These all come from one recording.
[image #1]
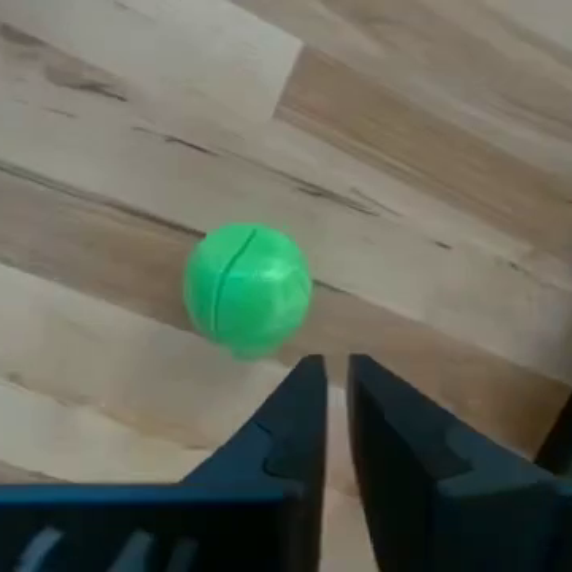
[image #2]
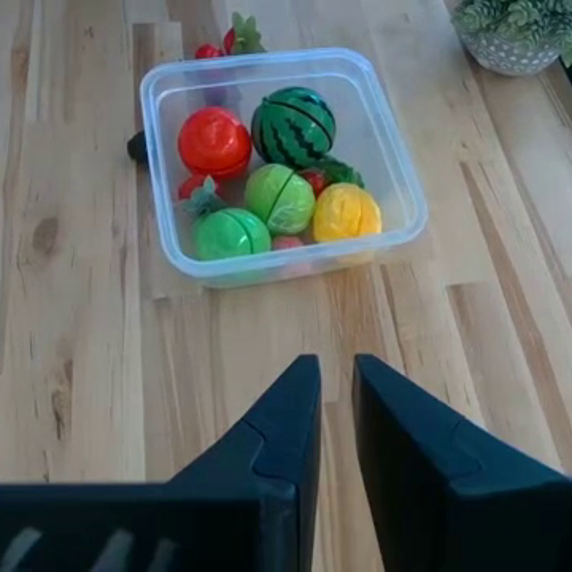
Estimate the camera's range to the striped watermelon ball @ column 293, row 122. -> 15.0 in
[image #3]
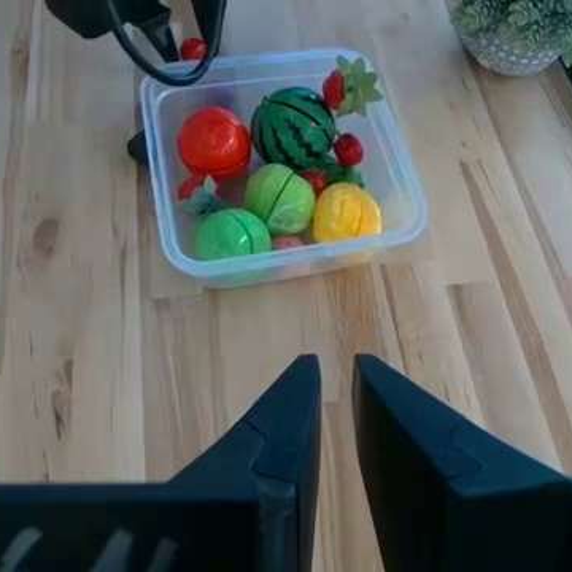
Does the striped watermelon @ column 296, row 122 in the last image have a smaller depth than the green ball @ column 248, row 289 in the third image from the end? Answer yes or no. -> No
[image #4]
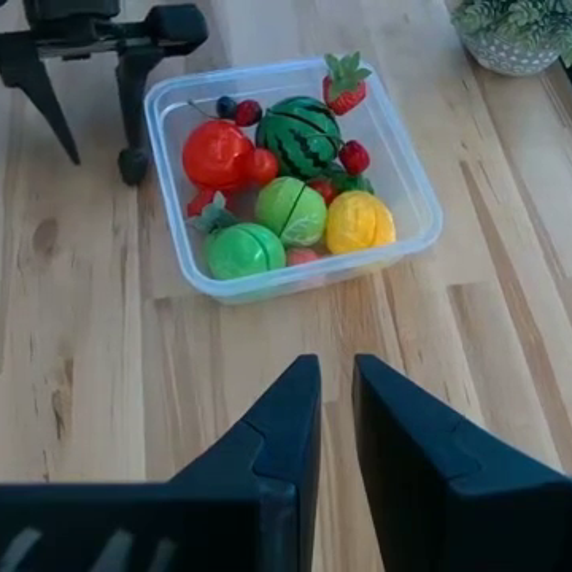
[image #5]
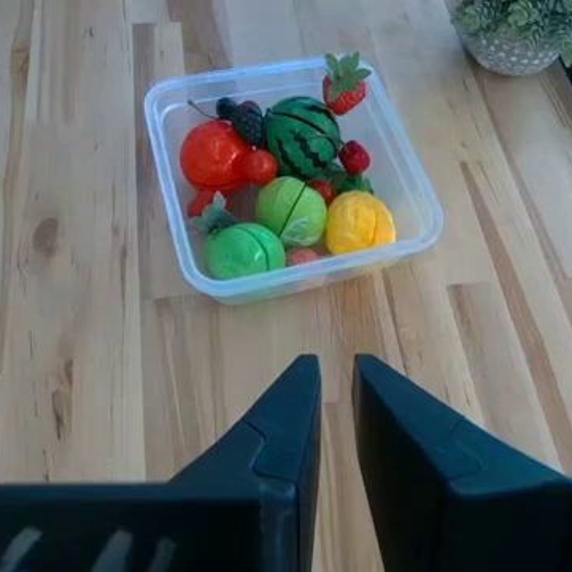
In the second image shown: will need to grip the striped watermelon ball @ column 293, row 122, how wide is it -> 2.5 in
